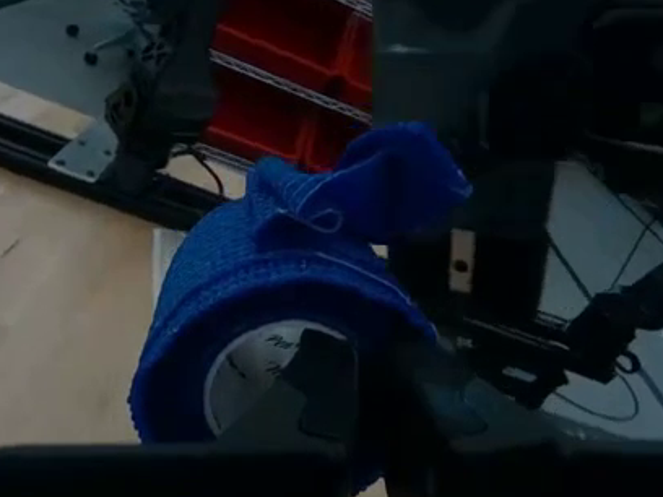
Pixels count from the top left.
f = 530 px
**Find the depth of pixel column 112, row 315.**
43.4 centimeters

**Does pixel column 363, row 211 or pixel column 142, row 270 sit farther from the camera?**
pixel column 142, row 270

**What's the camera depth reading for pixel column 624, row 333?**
65.5 centimeters

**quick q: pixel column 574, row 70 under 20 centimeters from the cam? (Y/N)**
Y

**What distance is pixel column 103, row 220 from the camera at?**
52.6 centimeters

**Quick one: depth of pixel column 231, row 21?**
172.3 centimeters

